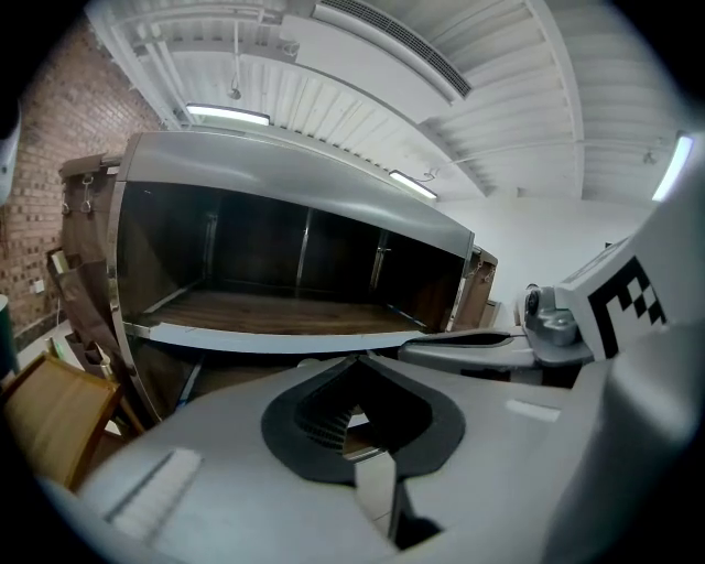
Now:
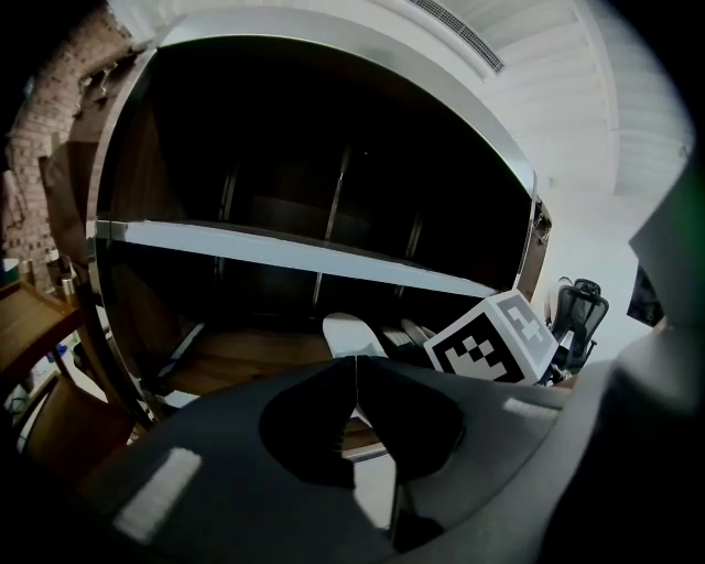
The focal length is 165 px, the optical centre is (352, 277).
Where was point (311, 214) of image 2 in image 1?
[282, 264]
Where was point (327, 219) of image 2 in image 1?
[296, 270]
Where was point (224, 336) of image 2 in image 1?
[218, 374]
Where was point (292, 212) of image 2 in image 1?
[265, 264]
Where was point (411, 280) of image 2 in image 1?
[347, 345]
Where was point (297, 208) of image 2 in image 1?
[270, 260]
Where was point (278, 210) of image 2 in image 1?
[253, 263]
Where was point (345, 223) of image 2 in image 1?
[313, 264]
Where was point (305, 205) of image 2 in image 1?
[276, 257]
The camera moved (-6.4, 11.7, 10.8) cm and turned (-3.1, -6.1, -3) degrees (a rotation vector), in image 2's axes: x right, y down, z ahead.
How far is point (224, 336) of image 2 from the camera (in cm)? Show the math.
Same point in image 1: (218, 374)
Lens distortion: too large to triangulate
Depth ≈ 37.6 cm
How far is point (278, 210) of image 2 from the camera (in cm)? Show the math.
Same point in image 1: (253, 263)
Lens distortion: too large to triangulate
Depth ≈ 49.6 cm
